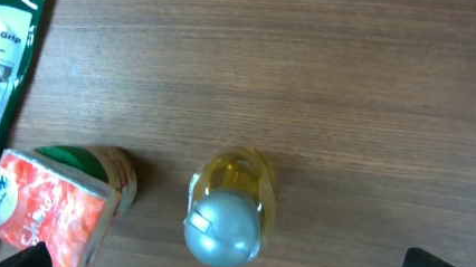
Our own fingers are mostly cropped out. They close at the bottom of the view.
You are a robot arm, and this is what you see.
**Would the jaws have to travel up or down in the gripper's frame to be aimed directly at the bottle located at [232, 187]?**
down

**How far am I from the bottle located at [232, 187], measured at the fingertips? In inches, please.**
2.8 in

